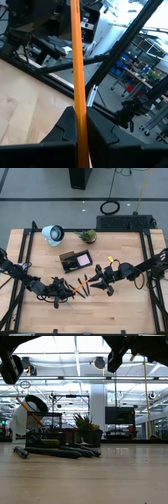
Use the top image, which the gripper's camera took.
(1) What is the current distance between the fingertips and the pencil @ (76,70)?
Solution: ~3.4 cm
